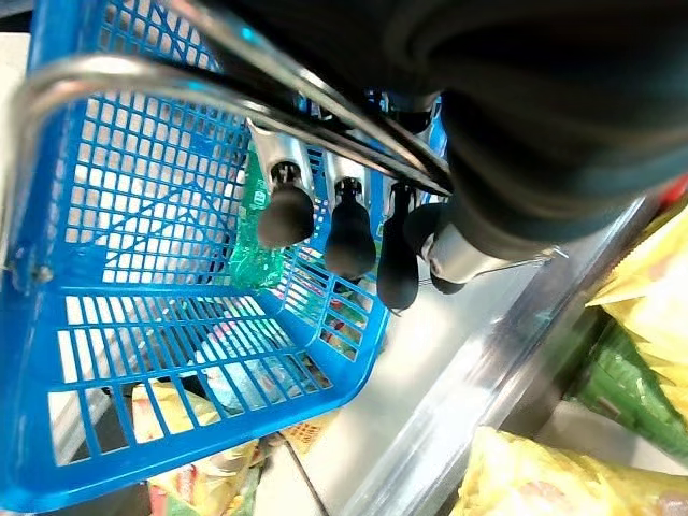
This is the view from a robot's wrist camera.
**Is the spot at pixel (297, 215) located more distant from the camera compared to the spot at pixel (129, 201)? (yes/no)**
no

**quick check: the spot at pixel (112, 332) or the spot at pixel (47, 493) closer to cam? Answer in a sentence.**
That would be the spot at pixel (47, 493).

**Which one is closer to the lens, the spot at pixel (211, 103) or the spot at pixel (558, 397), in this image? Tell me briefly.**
The spot at pixel (211, 103), it seems.

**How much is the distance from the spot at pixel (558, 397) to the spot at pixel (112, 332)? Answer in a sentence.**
I get 20.3 inches.

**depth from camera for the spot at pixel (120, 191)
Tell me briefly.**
Roughly 12.7 inches.

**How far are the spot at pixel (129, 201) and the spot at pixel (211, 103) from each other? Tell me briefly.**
Close to 13.1 inches.

